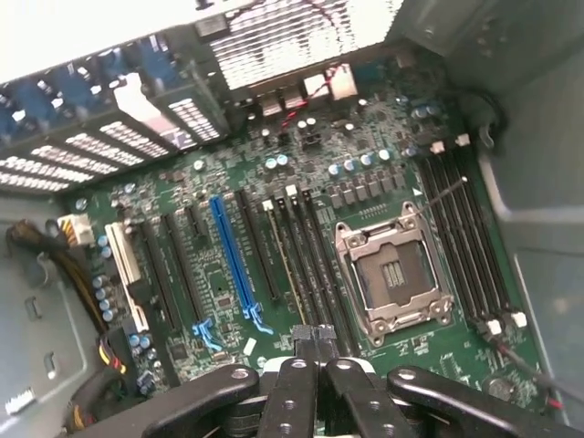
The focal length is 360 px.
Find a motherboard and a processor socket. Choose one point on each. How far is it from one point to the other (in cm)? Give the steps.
Motherboard: pixel (343, 216), depth ≈ 28.9 cm
Processor socket: pixel (390, 264), depth ≈ 28.6 cm
Difference across the image ≈ 5.3 cm
Depth difference = 28.9 - 28.6 = 0.3 cm
Straight-line distance = √(difference across the image² + depth difference²) = √(5.3² + 0.3²) = 5.3 cm
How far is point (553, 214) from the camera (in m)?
0.23
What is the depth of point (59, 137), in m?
0.19
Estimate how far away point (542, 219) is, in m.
0.24
